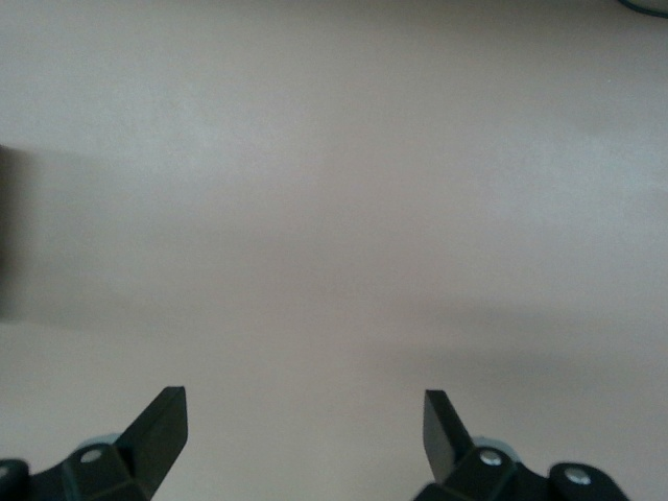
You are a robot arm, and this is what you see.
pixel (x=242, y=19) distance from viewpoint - 20.8 in
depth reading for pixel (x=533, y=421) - 23.0 in
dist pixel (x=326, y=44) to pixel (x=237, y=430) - 22.1 in
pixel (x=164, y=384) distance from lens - 23.4 in
